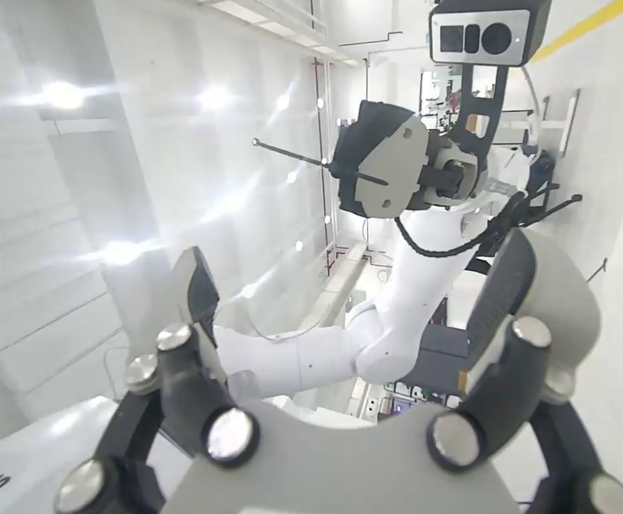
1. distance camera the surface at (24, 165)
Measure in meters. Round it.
3.8
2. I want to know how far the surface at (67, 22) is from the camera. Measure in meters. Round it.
3.9
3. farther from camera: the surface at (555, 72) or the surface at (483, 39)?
surface at (555, 72)
